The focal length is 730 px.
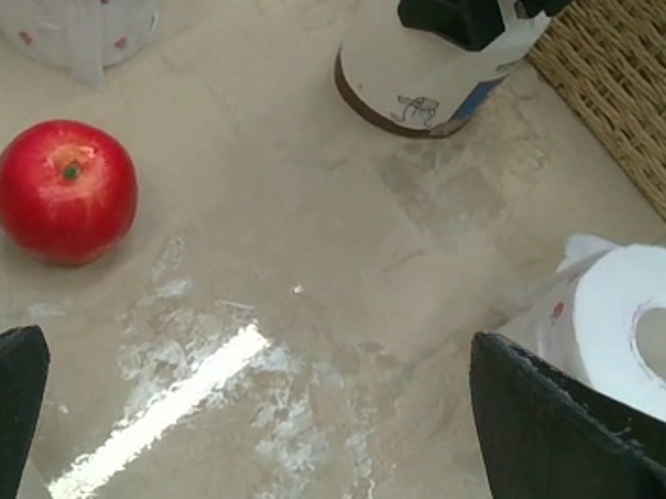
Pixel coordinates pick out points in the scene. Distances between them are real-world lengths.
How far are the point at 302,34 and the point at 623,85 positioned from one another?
0.773 ft

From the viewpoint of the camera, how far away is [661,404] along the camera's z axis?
350 millimetres

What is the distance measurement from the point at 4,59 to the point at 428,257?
306mm

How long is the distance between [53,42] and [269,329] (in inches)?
8.84

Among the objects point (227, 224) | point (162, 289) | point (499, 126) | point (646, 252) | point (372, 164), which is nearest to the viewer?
point (646, 252)

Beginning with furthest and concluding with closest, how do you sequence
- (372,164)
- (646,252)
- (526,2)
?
(372,164) > (646,252) > (526,2)

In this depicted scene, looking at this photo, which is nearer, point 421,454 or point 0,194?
point 0,194

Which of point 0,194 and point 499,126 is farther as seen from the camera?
point 499,126

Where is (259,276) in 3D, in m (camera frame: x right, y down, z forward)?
(-0.045, 0.016, 0.447)

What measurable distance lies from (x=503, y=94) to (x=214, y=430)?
0.34m

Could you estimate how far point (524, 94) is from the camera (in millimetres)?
574

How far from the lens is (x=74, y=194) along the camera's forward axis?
14.26 inches

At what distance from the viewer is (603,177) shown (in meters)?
0.56

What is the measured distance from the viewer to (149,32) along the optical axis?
48.7 centimetres

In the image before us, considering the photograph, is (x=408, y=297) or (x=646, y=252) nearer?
(x=646, y=252)

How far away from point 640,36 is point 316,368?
31.8 cm

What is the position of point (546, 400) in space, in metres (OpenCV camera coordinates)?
(0.031, 0.022, 0.108)

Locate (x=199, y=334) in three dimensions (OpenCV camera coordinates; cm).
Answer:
(-7.7, 4.9, 42.1)

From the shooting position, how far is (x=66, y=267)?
41.5 cm

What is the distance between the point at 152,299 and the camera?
422 millimetres

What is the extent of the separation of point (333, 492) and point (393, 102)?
0.818 feet

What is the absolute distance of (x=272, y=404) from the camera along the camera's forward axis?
0.42 meters

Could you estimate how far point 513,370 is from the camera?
0.12 meters
